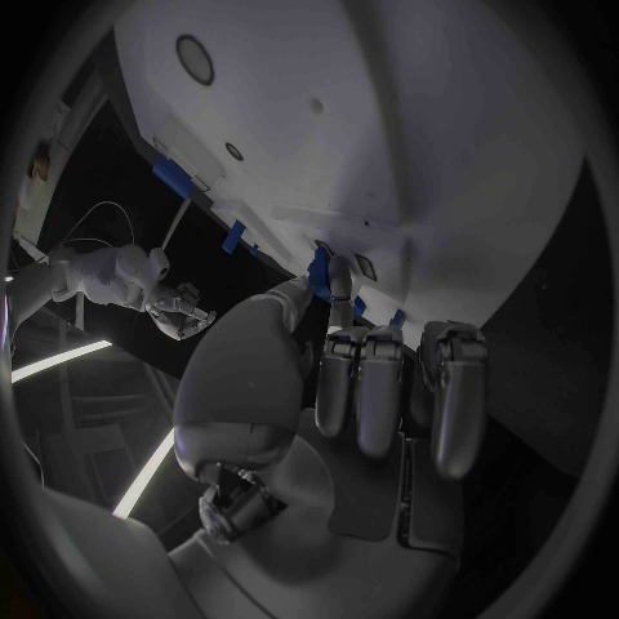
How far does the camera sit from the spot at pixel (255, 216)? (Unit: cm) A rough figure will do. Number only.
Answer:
20
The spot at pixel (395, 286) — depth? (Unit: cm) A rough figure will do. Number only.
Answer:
10
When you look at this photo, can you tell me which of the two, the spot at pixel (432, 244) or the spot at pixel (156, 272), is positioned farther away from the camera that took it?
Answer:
spot at pixel (156, 272)
